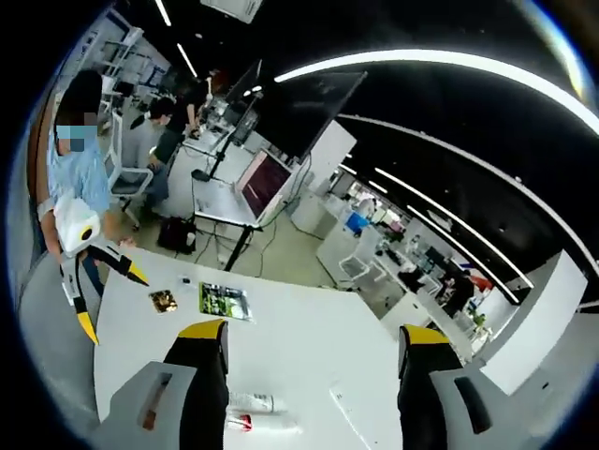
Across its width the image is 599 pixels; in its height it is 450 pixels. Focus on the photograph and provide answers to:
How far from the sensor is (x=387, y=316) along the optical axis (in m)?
2.112

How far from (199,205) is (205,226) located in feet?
5.068

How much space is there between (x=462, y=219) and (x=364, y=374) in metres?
4.677

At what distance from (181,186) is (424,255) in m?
5.740

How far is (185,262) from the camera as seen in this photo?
0.516 meters

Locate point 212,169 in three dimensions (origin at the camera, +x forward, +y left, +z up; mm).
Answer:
(1385, 798, 530)

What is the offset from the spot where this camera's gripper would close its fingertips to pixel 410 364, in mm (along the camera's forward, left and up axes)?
(-59, -34, -4)

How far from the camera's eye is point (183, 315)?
0.375 metres

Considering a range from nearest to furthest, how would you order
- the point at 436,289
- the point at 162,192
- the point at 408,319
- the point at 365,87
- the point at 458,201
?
the point at 162,192 → the point at 408,319 → the point at 365,87 → the point at 436,289 → the point at 458,201

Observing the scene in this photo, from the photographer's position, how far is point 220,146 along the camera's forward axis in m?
1.307

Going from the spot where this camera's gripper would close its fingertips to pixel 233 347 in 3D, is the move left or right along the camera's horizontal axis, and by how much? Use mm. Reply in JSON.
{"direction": "left", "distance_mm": 202}

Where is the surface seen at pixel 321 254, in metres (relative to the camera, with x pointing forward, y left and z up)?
(3.182, -0.149, -0.311)

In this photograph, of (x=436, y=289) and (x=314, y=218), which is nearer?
(x=436, y=289)

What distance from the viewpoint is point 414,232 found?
545.7 centimetres

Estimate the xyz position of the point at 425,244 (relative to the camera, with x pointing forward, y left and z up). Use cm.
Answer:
(523.8, -338.0, -26.9)

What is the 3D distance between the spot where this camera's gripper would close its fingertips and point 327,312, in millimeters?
714

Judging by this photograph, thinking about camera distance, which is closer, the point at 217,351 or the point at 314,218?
the point at 217,351

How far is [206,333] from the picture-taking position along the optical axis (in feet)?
0.278

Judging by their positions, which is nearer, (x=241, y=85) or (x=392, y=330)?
(x=241, y=85)

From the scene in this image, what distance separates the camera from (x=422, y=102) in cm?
185.2

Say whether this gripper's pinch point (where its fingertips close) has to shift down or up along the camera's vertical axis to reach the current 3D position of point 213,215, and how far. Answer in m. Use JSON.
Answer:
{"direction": "up", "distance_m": 0.124}

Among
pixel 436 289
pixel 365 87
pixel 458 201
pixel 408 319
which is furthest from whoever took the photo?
pixel 458 201

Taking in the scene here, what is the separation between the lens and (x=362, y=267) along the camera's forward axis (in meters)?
2.138

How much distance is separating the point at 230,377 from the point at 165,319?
0.645 feet

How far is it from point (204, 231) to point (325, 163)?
3.579 meters

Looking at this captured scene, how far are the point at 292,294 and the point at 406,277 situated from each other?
203.4cm

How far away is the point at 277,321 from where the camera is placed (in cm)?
57.4
